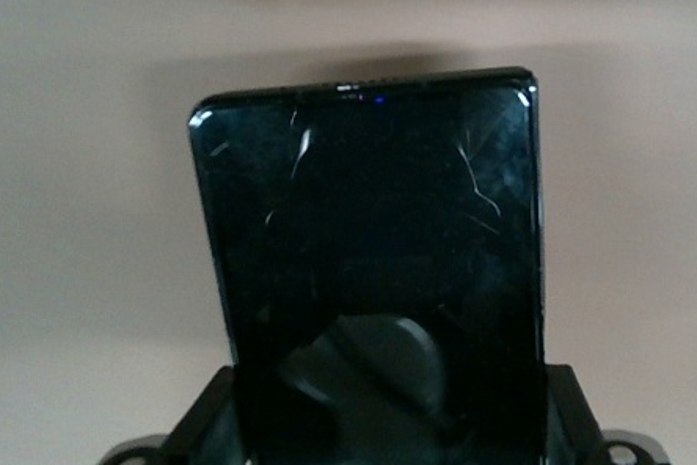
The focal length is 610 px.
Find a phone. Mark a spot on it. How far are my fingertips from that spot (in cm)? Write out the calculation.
Where the fingertips would meet: at (398, 386), depth ≈ 16.4 cm
Phone: at (374, 208), depth ≈ 12.0 cm
Forward = object depth − fingertip depth = 12.0 − 16.4 = -4.4 cm
Right of the fingertips ≈ -0.2 cm
Down from the fingertips ≈ -5.2 cm
Distance = √(forward² + right² + down²) = √((-4.4)² + (-0.2)² + (-5.2)²) = 6.8 cm
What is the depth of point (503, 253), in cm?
12.2
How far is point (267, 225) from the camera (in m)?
0.12
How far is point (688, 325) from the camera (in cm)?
20.7
